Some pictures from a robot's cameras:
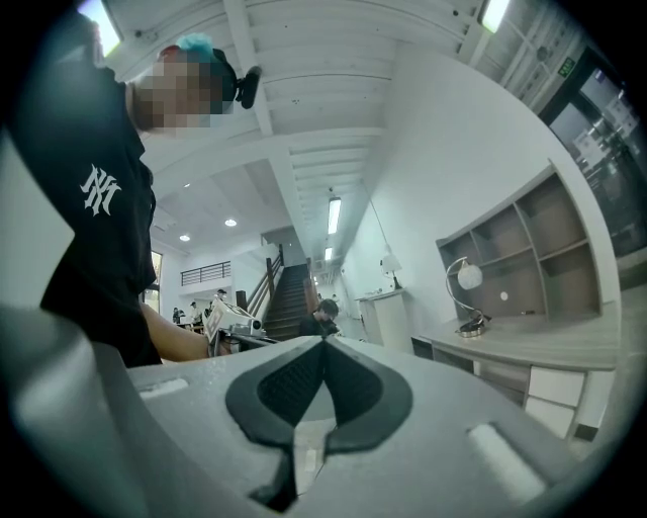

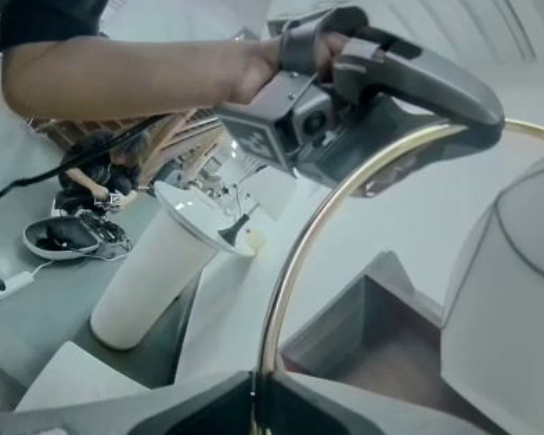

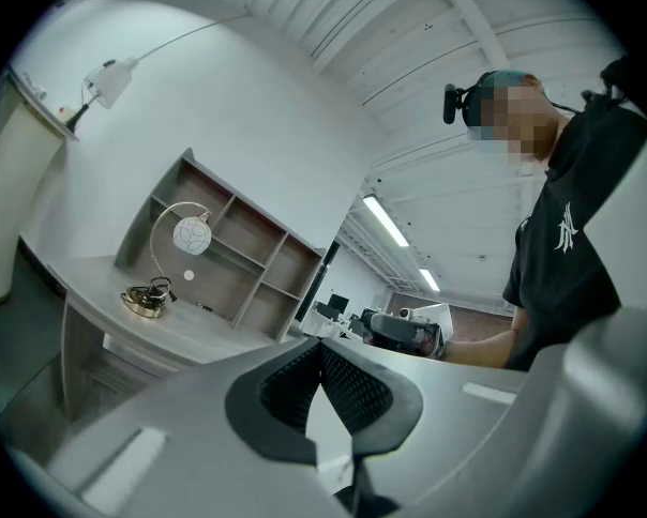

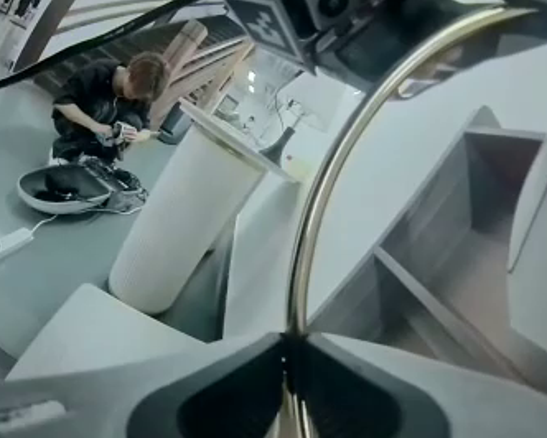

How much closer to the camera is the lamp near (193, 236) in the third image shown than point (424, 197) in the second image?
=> 0.15m.
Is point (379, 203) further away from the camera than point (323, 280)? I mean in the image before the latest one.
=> No.
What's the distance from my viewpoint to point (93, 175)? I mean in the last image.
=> 1.18m.
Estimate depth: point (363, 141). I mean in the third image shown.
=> 1.27m.
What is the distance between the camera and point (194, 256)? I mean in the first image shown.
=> 3.75m.
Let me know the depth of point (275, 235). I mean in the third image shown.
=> 0.88m.
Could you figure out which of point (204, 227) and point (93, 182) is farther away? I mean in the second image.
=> Point (93, 182).
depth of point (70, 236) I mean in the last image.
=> 0.94m.
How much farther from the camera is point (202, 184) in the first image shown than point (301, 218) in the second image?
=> 0.84m.
